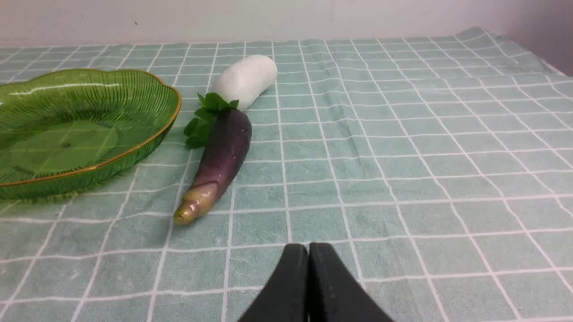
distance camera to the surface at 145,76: 49 cm
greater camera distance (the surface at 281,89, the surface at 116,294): the surface at 281,89
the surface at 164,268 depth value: 30 cm
